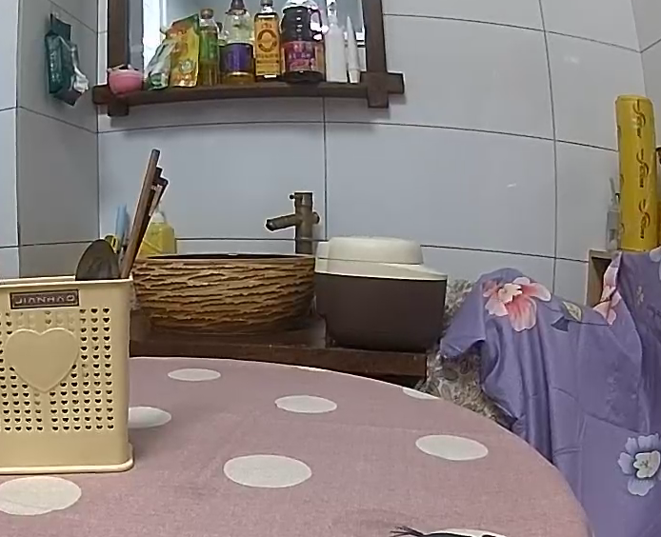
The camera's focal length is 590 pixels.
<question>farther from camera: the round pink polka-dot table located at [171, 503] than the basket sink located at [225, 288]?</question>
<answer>No.</answer>
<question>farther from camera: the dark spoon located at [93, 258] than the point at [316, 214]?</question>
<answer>No.</answer>
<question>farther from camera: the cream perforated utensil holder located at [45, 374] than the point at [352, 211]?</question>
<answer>No.</answer>
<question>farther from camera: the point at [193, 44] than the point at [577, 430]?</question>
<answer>Yes.</answer>
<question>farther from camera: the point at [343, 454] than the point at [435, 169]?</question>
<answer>No.</answer>
